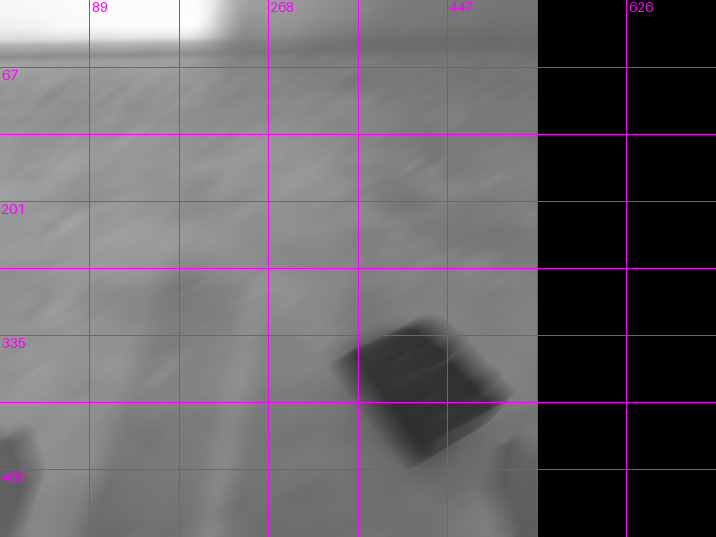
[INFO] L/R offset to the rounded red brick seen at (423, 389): 54mm to the right
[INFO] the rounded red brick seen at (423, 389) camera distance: 157mm
